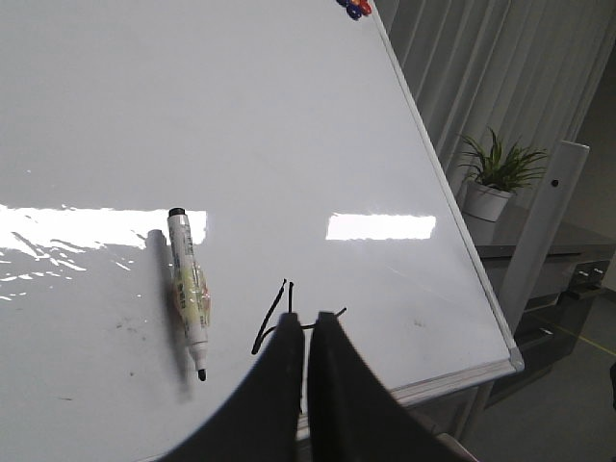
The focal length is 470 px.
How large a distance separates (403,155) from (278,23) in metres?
0.245

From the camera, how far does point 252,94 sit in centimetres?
51.9

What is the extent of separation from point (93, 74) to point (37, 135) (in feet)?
0.263

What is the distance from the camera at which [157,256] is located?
1.211 feet

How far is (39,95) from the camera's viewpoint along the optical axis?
364 mm

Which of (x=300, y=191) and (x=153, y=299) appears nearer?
(x=153, y=299)

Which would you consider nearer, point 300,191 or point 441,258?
point 300,191

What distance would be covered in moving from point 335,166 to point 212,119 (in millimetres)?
163

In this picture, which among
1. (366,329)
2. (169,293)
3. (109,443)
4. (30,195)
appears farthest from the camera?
(366,329)

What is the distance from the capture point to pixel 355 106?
0.648 metres

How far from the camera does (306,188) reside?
514 millimetres

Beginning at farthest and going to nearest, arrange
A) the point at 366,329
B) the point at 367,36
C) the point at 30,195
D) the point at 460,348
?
the point at 367,36 > the point at 460,348 > the point at 366,329 > the point at 30,195

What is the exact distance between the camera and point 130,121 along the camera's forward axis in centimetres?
40.5

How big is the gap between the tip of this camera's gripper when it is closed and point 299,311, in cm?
32.6

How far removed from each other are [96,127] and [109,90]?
41 millimetres

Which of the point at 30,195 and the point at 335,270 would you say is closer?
the point at 30,195

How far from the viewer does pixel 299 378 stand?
87 millimetres

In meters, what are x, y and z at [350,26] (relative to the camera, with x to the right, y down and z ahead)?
(0.065, -0.286, 0.736)

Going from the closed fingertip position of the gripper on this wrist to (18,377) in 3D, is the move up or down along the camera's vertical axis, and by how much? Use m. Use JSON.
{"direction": "down", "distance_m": 0.064}

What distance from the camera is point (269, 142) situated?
0.506 metres

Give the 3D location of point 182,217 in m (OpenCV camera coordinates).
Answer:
(-0.098, 0.004, 0.371)

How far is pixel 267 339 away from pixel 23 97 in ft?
0.868

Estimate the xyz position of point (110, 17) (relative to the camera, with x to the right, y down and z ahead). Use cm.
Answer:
(-18.0, -17.7, 43.6)

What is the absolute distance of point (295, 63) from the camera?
0.597m

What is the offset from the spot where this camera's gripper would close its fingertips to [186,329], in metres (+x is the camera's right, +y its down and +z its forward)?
(-0.086, 0.050, 0.221)

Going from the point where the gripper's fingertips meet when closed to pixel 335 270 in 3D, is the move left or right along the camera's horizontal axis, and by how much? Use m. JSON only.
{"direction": "right", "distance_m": 0.028}

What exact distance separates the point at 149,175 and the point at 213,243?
7.7 cm
